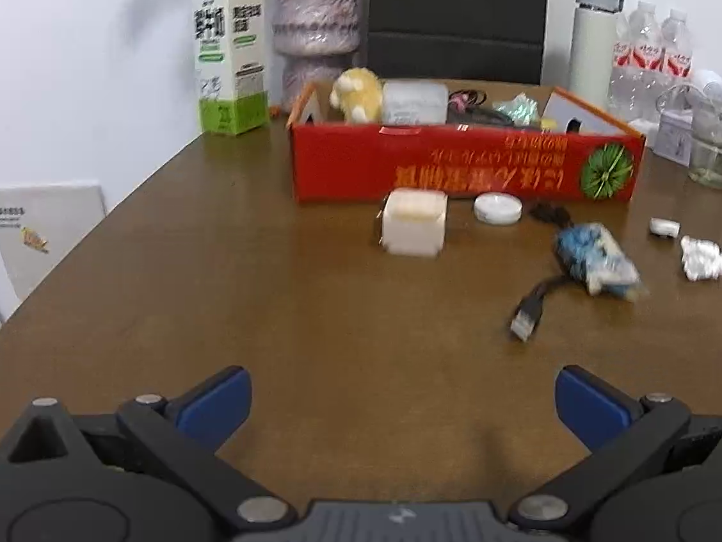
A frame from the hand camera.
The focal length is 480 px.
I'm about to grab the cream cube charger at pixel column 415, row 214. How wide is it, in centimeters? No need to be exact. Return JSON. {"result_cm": 4}
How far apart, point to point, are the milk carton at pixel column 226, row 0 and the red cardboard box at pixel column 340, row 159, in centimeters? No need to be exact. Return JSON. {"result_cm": 31}
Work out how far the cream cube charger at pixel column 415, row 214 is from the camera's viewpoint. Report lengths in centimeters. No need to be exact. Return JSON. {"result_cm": 33}
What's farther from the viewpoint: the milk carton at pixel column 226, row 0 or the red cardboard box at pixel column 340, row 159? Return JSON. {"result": "milk carton"}
